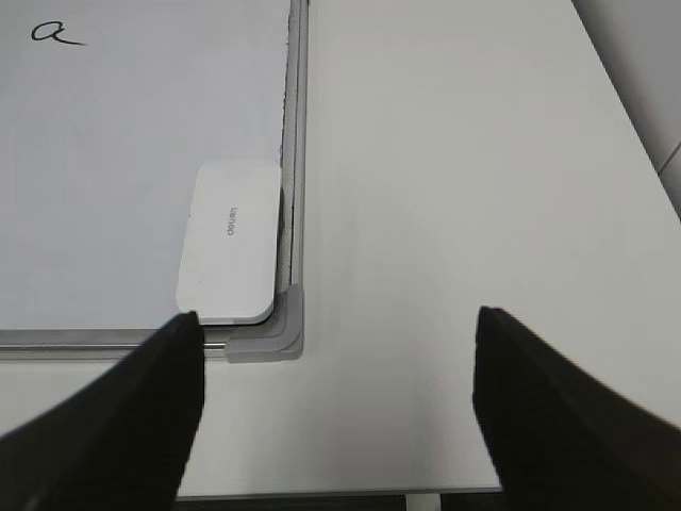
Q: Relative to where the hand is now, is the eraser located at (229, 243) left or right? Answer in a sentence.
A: Aligning the TCP with the eraser located at (229, 243) requires a shift to the left.
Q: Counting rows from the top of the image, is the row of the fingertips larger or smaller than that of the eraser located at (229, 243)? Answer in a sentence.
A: The row number is larger for the fingertips.
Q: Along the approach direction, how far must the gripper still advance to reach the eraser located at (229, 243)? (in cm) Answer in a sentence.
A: To be level with the eraser located at (229, 243), the gripper must still advance 21.1 centimeters.
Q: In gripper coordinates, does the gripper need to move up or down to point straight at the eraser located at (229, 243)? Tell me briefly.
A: Go down.
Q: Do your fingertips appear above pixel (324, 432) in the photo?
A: Yes.
